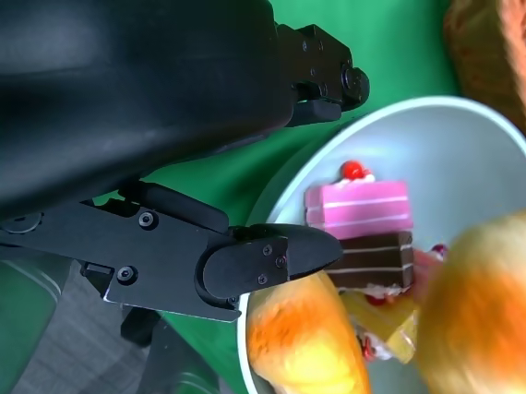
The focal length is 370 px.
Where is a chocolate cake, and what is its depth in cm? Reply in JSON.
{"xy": [374, 261], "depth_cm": 22.4}
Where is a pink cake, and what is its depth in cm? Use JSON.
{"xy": [360, 206], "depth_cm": 22.7}
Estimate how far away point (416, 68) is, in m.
0.274
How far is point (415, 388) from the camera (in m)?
0.240
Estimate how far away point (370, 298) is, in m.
0.238
